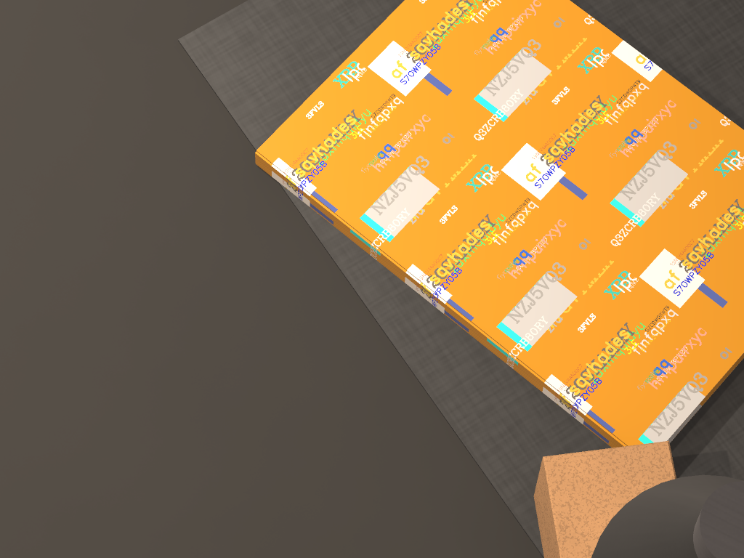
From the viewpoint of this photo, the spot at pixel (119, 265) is one hundred twenty centimetres away.
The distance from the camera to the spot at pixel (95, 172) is one hundred twenty-two centimetres.
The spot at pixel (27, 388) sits one hundred eighteen centimetres from the camera.
